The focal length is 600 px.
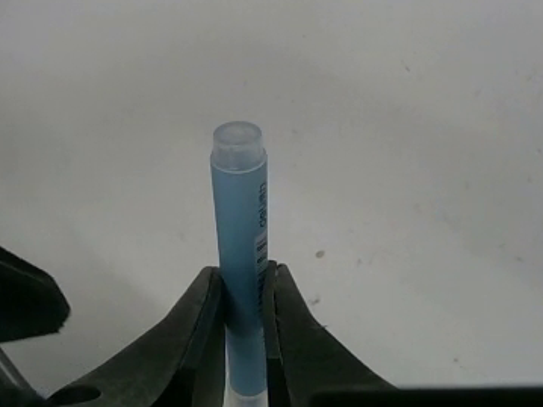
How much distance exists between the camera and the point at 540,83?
0.960 feet

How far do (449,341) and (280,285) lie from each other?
0.630ft

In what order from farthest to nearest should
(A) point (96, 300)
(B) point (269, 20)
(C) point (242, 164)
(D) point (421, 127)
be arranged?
(A) point (96, 300) → (B) point (269, 20) → (D) point (421, 127) → (C) point (242, 164)

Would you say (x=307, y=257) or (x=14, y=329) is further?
(x=307, y=257)

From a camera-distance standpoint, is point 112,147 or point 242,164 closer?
point 242,164

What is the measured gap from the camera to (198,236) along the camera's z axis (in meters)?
0.393

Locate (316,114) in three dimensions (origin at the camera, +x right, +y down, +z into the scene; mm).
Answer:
(27, -54, 362)

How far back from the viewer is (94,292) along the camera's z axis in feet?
1.438

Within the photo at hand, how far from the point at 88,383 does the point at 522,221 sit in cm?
25.1

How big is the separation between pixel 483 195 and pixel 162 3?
0.295m

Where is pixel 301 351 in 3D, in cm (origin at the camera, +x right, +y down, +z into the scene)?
(0.5, 2.2, 9.0)

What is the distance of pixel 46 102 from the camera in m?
0.524

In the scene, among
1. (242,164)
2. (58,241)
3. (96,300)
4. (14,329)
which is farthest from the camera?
(58,241)

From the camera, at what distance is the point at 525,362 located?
0.271m

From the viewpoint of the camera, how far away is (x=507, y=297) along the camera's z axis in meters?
0.281

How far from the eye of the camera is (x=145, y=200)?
0.428 meters

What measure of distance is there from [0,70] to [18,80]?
0.038 m

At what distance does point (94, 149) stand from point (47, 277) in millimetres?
349

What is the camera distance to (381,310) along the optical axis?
314mm

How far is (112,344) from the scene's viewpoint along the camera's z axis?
0.418 metres

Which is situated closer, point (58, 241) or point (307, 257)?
point (307, 257)

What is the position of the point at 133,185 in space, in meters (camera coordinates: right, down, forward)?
(-0.101, -0.013, 0.438)

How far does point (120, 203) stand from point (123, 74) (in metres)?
0.106
